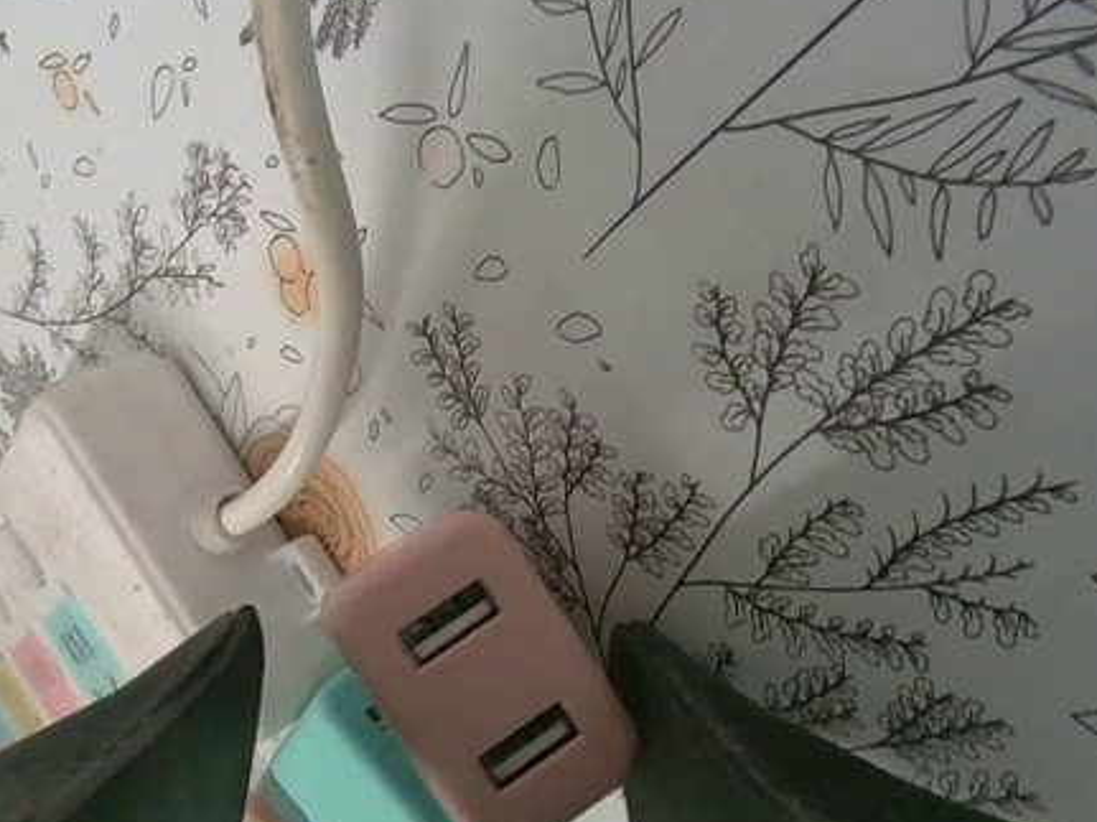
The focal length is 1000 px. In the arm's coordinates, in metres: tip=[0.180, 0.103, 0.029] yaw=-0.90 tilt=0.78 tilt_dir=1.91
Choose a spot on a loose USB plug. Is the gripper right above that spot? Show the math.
Loose USB plug: pixel (469, 680)
Going straight down, the gripper lands at: (520, 576)
Gap right in the picture ≈ 0.015 m (measured in the arm's xy plane; from this camera angle, the point appears left of the landing spot)
Gap up in the picture ≈ 0.008 m (measured in the arm's xy plane; from this camera angle, the point appears below the landing spot)
Picture right, in the arm's axes = (cos(yaw), sin(yaw)) = (cos(-0.90), sin(-0.90)) = (0.622, -0.783)
Picture up, in the arm's axes = (-sin(yaw), cos(yaw)) = (0.783, 0.622)
Move = gap right * picture right + gap up * picture up = 0.015 * (0.622, -0.783) + 0.008 * (0.783, 0.622) = (0.016, -0.007) m
Target = tip + move = (0.180, 0.103) + (0.016, -0.007) = (0.196, 0.096) m
Length of the move = sqrt(0.016^2 + (-0.007)^2) = 0.017 m
Lined up (within 0.02 m)? 0.017 < 0.02, so yes
